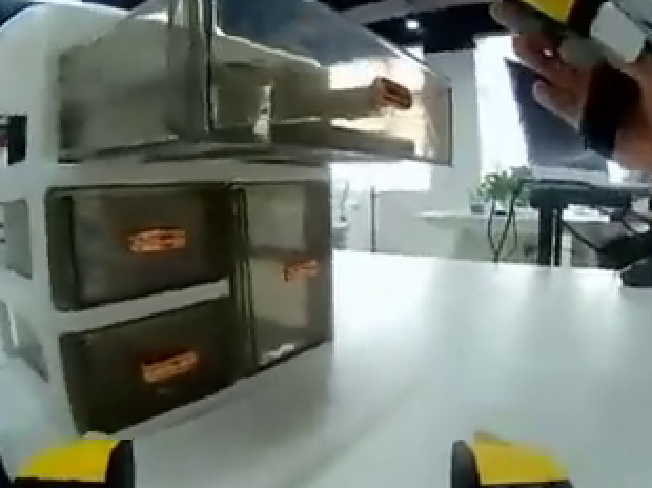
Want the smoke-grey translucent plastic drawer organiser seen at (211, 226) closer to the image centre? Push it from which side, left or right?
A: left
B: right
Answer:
A
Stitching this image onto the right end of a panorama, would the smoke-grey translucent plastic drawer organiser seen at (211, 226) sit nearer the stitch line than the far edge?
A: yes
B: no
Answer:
A
